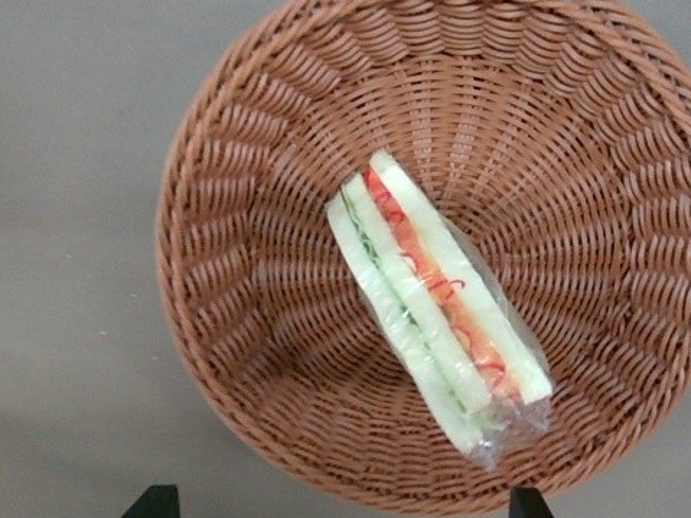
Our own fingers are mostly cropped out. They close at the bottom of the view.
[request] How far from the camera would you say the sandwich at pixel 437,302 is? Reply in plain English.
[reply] From where the picture was taken, the sandwich at pixel 437,302 is about 24.8cm away.
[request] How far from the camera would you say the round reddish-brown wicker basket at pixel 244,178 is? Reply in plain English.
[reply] From where the picture was taken, the round reddish-brown wicker basket at pixel 244,178 is about 30.5cm away.
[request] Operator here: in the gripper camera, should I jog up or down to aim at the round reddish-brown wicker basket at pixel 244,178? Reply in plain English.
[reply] In the wrist camera image, pointing straight at the round reddish-brown wicker basket at pixel 244,178 requires the gripper to move up.
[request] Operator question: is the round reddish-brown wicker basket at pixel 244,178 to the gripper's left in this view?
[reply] yes
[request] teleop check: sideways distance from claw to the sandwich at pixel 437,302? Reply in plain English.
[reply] The lateral move that lines the hand up with the sandwich at pixel 437,302 is 3.4cm to the right.
